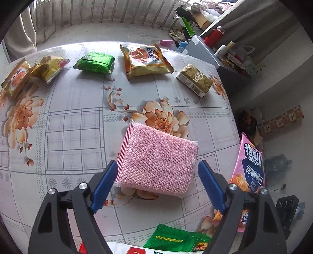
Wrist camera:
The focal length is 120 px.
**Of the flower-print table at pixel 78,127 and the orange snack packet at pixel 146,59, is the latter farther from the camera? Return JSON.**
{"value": true}

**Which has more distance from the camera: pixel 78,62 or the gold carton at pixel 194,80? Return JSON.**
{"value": "gold carton at pixel 194,80"}

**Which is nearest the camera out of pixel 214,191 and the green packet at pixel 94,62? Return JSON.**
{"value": "pixel 214,191"}

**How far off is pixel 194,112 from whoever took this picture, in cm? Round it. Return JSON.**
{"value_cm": 24}

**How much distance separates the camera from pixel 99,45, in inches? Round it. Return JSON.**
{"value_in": 8}

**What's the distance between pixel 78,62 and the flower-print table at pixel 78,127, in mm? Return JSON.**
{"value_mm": 127}

